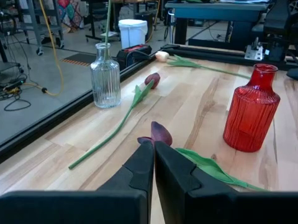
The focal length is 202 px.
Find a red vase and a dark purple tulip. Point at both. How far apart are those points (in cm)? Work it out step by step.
Red vase: at (251, 108), depth ≈ 28.1 cm
Dark purple tulip: at (161, 132), depth ≈ 30.3 cm
Offset in the image plane ≈ 12.9 cm
Depth offset = 30.3 - 28.1 = 2.2 cm
Total distance = sqrt(offset in the image plane^2 + depth offset^2) = sqrt(12.9^2 + 2.2^2) = 13.1 cm
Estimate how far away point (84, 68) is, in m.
3.174
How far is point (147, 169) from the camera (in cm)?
7.1
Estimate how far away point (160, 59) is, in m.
0.693
